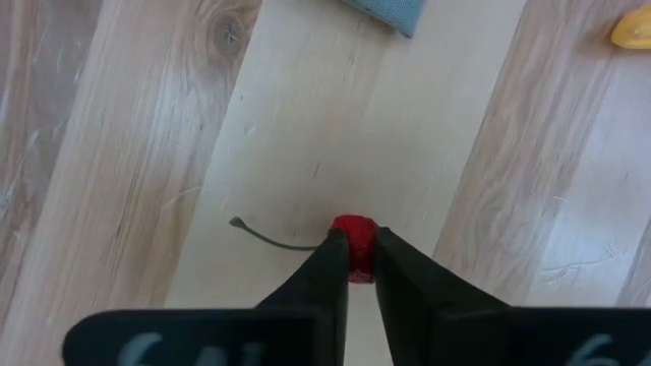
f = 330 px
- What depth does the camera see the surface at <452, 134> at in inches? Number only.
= 4.8
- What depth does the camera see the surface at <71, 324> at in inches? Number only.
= 4.3
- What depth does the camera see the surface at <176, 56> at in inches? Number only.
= 4.1
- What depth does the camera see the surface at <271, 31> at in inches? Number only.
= 4.3
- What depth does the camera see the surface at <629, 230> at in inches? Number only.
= 5.5
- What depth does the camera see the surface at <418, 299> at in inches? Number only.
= 2.6
